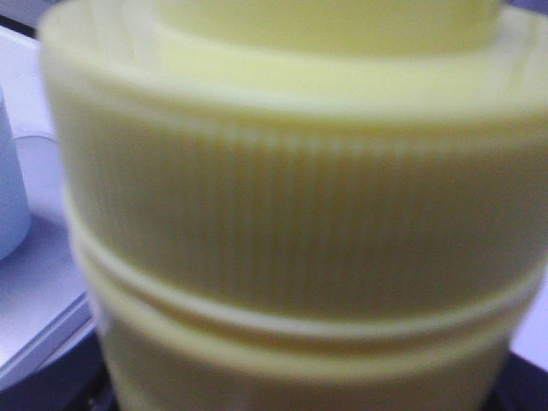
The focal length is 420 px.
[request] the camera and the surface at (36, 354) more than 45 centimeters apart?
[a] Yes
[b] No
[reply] b
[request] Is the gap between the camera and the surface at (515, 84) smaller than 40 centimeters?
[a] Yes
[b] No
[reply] a
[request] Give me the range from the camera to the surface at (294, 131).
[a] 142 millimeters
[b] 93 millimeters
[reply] b
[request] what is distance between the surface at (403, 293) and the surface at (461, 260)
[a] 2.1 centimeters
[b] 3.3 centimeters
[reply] a
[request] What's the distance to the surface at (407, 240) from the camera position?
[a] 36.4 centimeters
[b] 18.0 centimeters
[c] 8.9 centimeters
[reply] c
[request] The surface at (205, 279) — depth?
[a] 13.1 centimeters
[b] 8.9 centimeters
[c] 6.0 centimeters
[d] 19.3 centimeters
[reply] b
